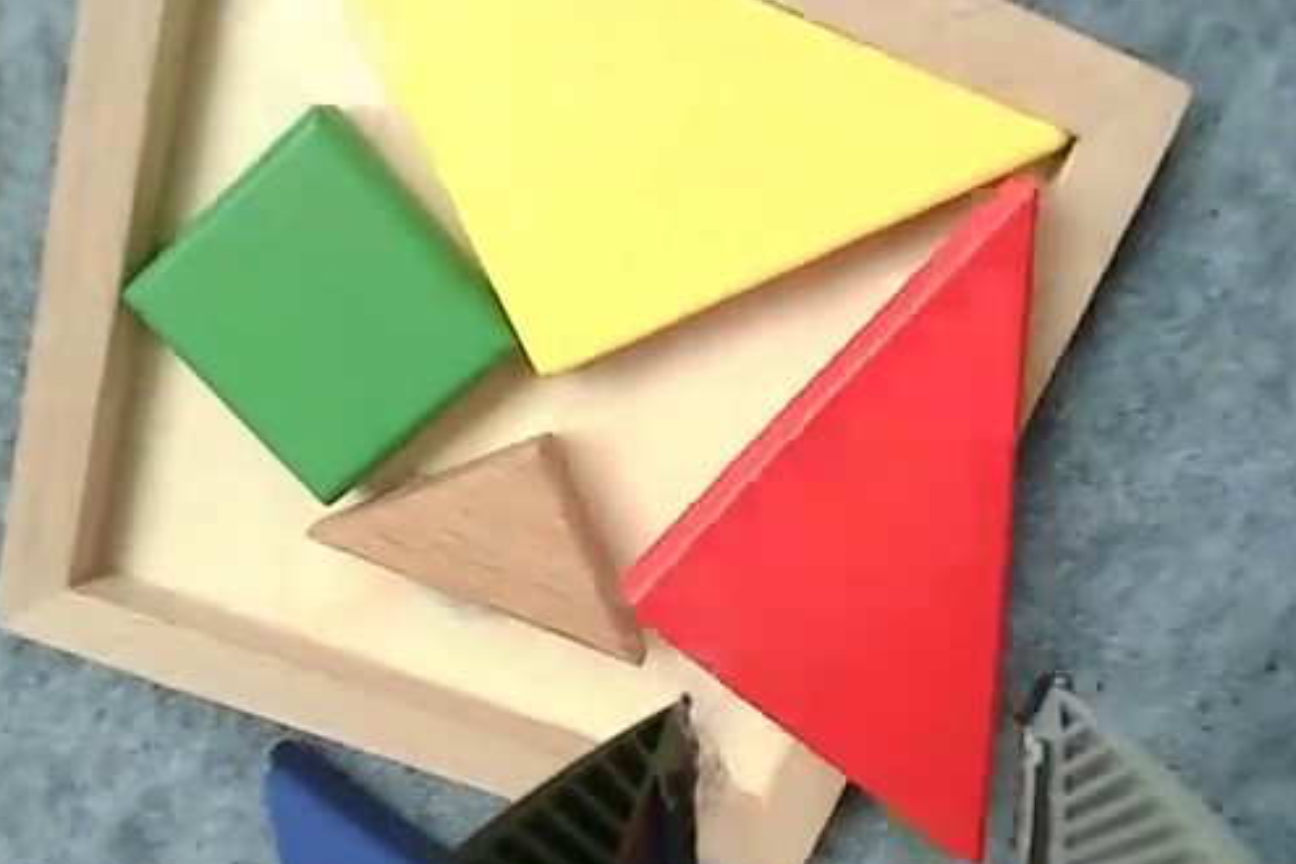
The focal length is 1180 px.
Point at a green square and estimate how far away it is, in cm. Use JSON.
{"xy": [320, 305], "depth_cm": 14.5}
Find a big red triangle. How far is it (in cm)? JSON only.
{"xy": [881, 553], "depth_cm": 14.8}
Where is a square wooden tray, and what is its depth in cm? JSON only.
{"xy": [90, 331], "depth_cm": 15.1}
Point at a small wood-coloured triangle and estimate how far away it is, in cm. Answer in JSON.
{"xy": [504, 540], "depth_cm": 15.8}
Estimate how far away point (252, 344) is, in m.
0.148
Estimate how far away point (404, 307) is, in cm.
14.5
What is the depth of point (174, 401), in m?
0.160
